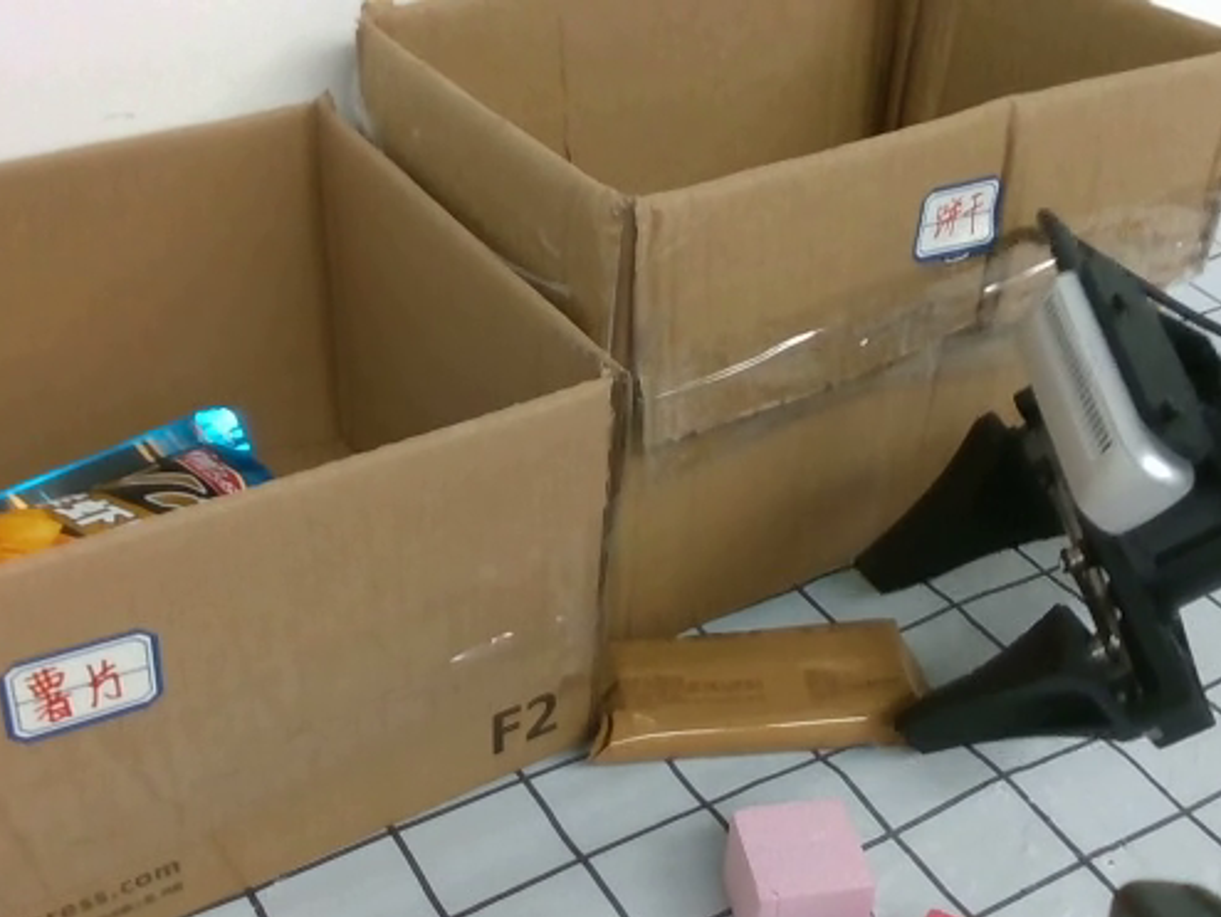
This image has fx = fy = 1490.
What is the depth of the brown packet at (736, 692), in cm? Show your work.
Actual size ≈ 11.6 cm
Opposite edges: (603, 701), (923, 680)
Size in pixels = sqrt((923 - 603)^2 + (701 - 680)^2) = 321 px
Depth = focal length * actual size / size in pixels = 1490 * 11.6 / 321 = 53.8 cm
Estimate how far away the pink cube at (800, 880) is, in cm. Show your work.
Actual size ≈ 4.5 cm
Opposite edges: (726, 893), (868, 869)
Size in pixels = sqrt((868 - 726)^2 + (893 - 869)^2) = 144 px
Depth = focal length * actual size / size in pixels = 1490 * 4.5 / 144 = 46.6 cm
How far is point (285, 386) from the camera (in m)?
0.604
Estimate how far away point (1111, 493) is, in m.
0.383
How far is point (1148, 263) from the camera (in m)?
0.538
